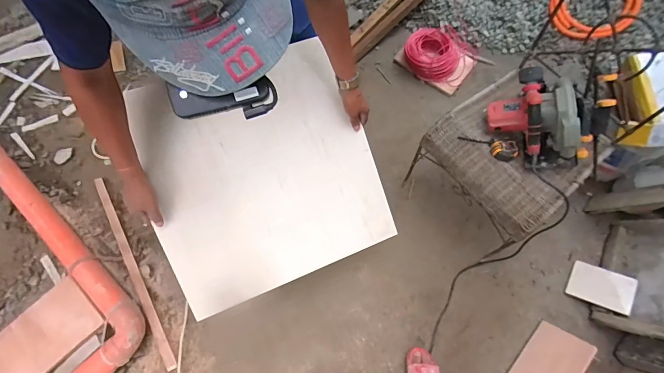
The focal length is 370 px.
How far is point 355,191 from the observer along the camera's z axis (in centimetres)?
106.5

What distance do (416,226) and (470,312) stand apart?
0.399 m

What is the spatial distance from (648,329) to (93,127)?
1.658 meters

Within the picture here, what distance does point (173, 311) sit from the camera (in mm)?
1341

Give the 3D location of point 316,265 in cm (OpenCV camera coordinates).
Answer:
(-4.5, 23.6, 109.8)

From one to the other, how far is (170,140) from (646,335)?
1.571m

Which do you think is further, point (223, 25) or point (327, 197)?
point (327, 197)

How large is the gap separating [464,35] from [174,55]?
1.847 meters

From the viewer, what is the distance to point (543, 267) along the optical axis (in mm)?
1404

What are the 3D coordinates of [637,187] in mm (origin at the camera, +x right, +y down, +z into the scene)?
(1176, 6, 1354)

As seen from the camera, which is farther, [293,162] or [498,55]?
[498,55]

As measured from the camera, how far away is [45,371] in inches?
48.99

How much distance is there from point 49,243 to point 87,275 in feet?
0.649

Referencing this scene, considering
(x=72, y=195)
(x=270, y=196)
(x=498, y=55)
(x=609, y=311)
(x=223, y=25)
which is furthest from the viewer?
(x=498, y=55)

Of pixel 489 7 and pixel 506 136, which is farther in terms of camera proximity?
pixel 489 7

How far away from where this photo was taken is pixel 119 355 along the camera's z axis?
118.3cm

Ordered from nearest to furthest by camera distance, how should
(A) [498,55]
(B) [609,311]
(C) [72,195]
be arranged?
(B) [609,311]
(C) [72,195]
(A) [498,55]

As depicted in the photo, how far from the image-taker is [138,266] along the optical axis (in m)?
1.382

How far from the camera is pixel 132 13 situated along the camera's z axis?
0.334 metres

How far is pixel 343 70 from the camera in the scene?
911 millimetres

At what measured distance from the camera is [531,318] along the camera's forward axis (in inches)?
52.24

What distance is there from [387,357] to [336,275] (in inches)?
12.98

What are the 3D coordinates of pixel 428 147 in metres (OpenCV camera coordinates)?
(0.319, -0.127, 1.191)
